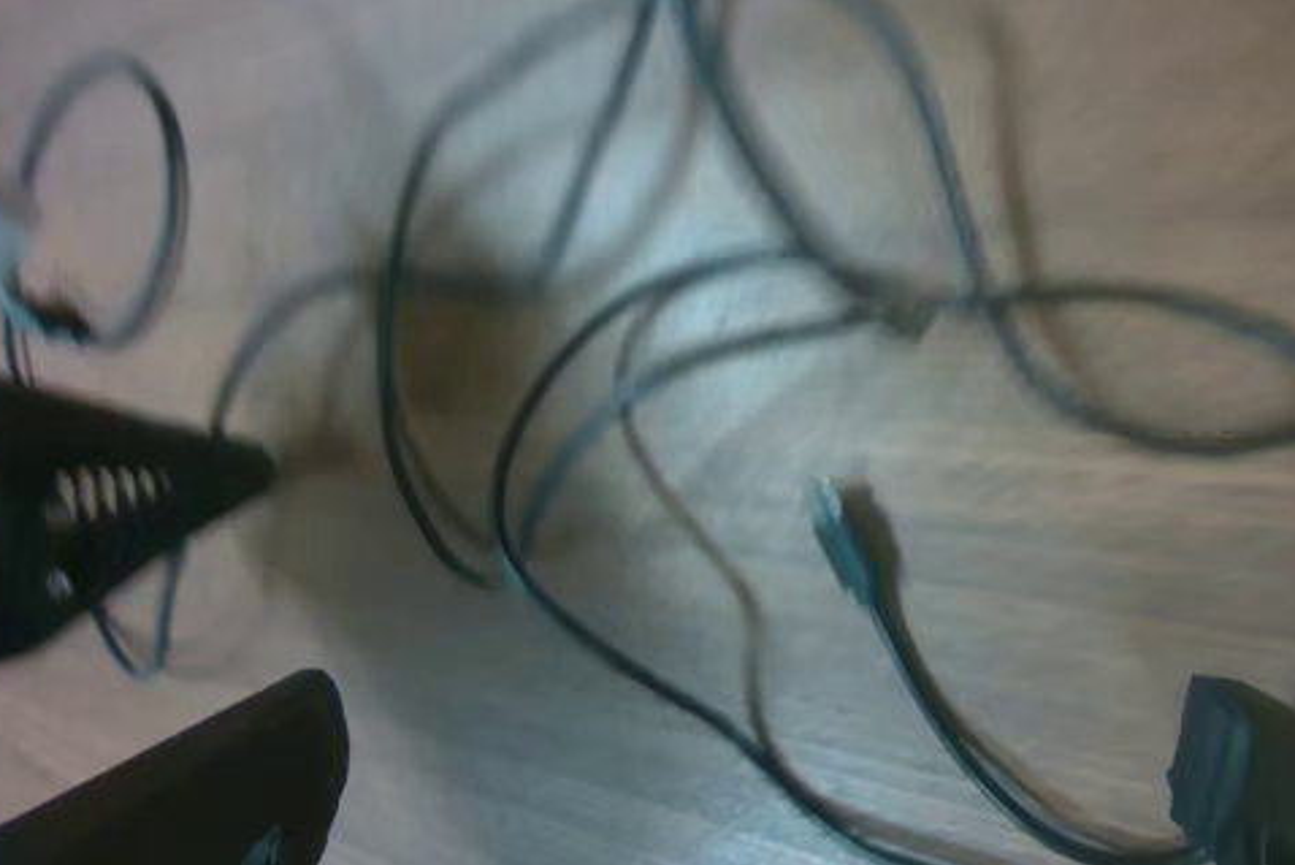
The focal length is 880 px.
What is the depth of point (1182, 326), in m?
0.153
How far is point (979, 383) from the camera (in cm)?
17.1
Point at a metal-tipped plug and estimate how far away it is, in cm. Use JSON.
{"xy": [852, 524], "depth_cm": 18.5}
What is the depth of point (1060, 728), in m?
0.165
